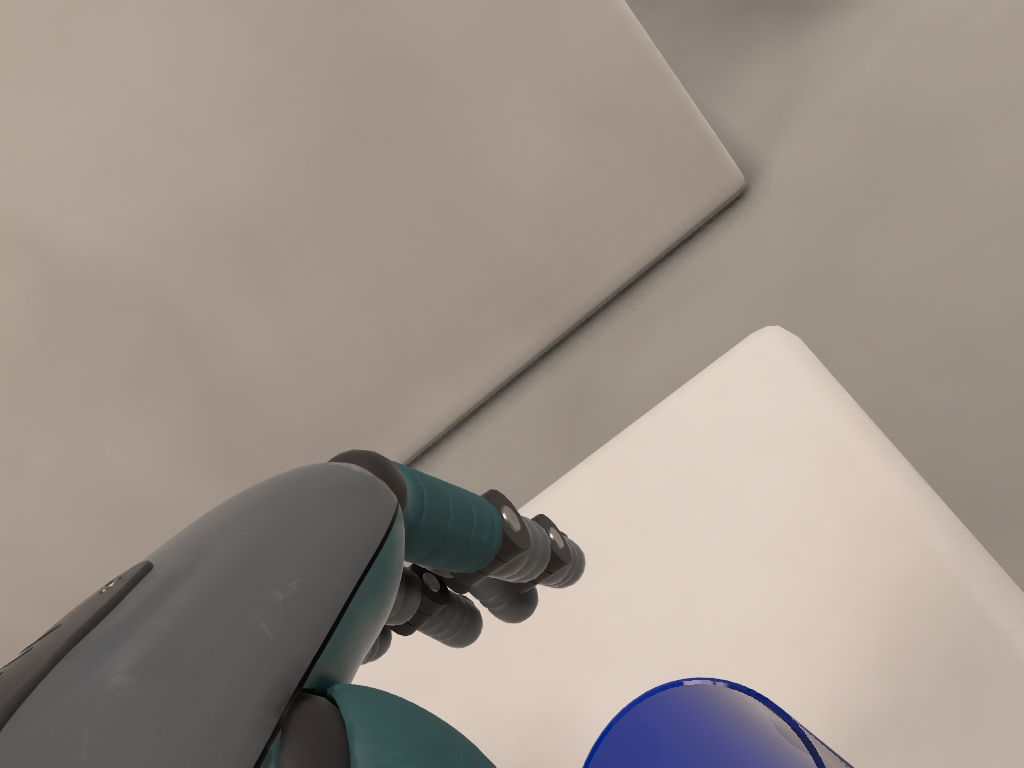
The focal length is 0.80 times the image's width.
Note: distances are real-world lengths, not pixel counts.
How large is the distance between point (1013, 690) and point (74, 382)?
1020 millimetres

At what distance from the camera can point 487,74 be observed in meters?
0.89

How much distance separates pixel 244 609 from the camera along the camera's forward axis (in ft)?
0.32

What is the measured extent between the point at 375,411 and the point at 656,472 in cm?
80.9

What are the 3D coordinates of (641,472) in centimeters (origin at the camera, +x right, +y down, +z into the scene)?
(5.9, 4.0, 37.6)

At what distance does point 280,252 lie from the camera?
3.151ft

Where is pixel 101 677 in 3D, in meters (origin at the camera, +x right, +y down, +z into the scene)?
(-0.041, 0.029, 0.083)

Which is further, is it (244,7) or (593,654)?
(244,7)

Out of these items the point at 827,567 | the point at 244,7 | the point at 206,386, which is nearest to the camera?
the point at 827,567

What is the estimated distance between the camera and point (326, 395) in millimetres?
1102

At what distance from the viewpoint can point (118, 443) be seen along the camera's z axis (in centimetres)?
107.0

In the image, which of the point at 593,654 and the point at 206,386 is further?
the point at 206,386

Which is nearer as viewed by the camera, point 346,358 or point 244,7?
point 244,7

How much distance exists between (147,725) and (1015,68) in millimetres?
1074

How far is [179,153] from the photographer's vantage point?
865 millimetres

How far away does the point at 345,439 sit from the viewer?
1156mm

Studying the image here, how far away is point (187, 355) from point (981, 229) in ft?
2.93

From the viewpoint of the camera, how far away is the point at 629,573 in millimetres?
351

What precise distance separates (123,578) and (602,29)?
895 mm

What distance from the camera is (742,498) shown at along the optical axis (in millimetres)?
335

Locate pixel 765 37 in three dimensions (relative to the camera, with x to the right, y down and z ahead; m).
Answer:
(0.374, -0.511, 1.220)

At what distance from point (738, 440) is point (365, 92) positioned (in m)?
0.67

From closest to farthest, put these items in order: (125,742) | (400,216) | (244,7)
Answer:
(125,742), (244,7), (400,216)
